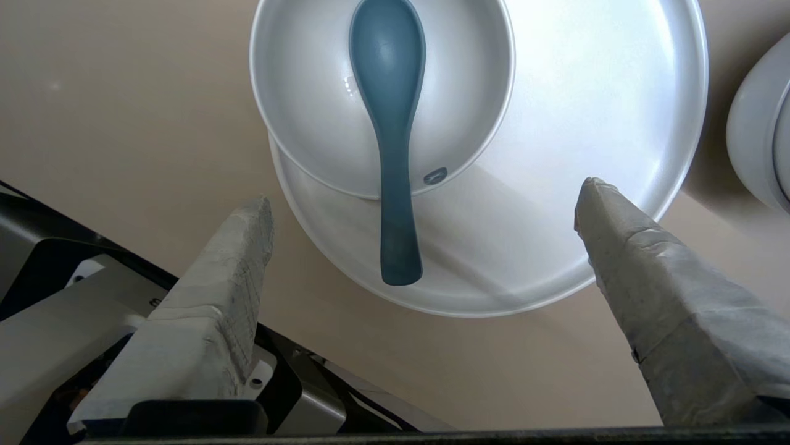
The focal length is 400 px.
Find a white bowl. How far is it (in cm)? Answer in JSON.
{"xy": [296, 124], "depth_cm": 21.0}
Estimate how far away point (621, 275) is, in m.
0.096
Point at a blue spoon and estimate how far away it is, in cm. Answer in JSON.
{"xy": [389, 124], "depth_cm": 20.8}
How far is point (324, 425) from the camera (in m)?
0.384
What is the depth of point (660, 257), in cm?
8.6
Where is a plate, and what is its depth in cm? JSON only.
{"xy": [586, 93], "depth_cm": 22.4}
